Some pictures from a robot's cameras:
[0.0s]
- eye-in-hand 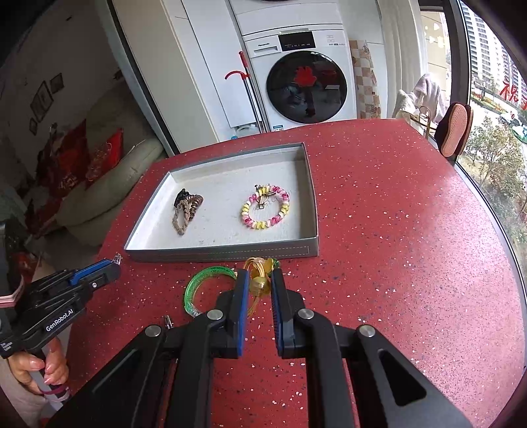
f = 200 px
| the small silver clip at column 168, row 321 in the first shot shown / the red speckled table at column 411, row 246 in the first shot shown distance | 306 millimetres. |
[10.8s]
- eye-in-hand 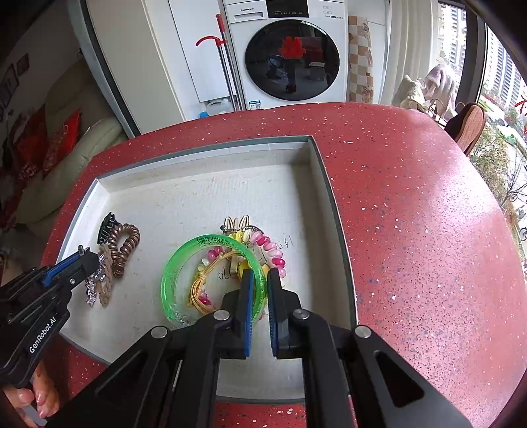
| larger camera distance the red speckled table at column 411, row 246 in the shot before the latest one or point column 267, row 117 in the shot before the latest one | Point column 267, row 117 in the shot before the latest one. |
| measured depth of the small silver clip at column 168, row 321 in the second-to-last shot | 205 millimetres. |
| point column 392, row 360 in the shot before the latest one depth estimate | 44 millimetres. |
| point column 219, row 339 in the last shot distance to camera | 70 millimetres. |
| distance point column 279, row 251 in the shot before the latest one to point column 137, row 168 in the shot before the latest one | 939 millimetres. |
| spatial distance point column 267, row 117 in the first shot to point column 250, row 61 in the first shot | 398 millimetres. |
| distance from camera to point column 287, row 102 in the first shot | 1078 millimetres. |
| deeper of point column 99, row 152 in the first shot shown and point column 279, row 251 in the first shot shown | Point column 99, row 152 in the first shot shown. |
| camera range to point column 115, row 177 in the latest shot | 219 millimetres. |
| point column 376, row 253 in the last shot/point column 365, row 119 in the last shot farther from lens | Point column 365, row 119 in the last shot. |
